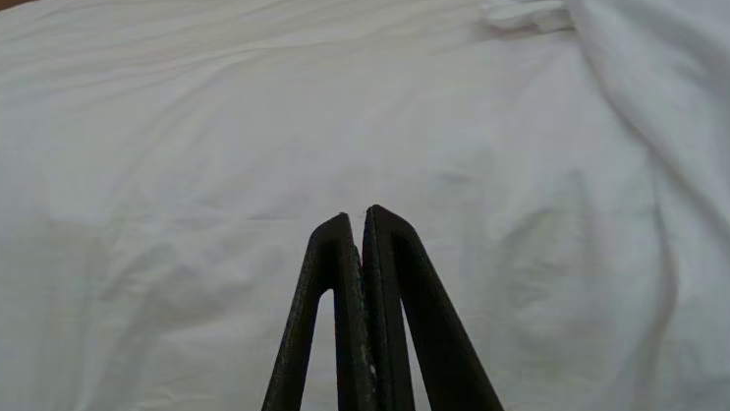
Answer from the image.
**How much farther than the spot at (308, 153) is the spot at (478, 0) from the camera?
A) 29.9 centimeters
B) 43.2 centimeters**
A

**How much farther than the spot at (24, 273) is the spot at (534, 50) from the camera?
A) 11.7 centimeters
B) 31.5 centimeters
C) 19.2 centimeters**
A

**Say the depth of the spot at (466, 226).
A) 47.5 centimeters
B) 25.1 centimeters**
A

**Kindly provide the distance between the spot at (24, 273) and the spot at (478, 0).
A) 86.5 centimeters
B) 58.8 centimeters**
B

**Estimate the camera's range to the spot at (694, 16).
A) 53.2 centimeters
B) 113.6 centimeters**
A

